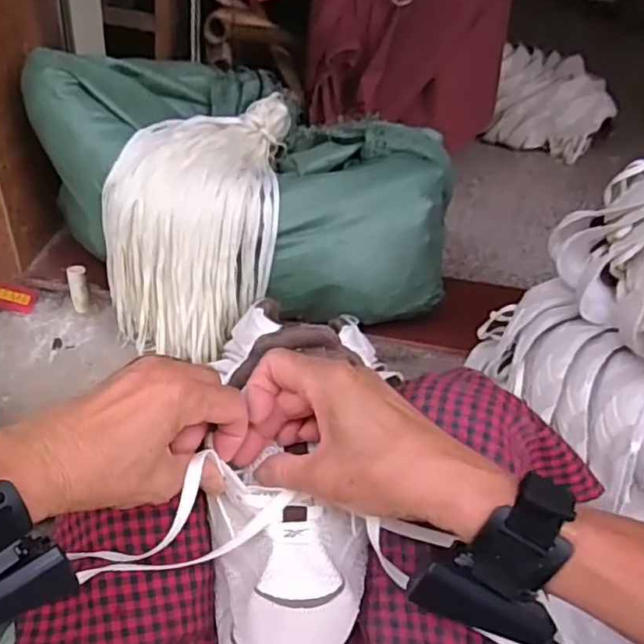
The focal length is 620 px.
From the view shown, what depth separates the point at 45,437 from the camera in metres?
0.28

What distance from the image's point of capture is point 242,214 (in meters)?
0.92

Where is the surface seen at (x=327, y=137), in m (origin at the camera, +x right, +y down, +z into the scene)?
(-0.005, -0.261, 1.040)

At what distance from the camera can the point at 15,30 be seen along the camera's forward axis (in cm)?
103.0

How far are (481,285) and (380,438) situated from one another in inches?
38.39

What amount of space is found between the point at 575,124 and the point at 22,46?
1.17m

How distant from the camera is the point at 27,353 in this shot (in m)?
1.01

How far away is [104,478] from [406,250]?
758 mm

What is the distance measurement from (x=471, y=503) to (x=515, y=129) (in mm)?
1503

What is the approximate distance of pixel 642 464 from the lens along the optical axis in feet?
2.42

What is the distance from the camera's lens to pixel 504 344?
0.86 metres

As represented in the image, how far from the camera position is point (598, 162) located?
1650 mm

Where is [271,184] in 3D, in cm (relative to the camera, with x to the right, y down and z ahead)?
(-8.1, -18.2, 94.5)

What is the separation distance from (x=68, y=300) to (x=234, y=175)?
1.278 ft

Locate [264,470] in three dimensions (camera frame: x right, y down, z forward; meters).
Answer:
(-0.035, 0.090, 0.360)

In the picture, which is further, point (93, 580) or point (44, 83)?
point (44, 83)

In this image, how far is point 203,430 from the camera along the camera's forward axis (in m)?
0.37

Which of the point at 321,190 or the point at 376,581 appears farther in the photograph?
the point at 321,190

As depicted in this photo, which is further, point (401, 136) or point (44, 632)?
point (401, 136)

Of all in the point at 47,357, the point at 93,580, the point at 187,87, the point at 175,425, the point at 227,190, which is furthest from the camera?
the point at 187,87

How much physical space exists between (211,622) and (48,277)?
880mm

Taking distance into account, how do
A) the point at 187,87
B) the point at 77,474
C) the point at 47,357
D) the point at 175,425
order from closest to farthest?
1. the point at 77,474
2. the point at 175,425
3. the point at 47,357
4. the point at 187,87

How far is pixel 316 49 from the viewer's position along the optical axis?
1291mm
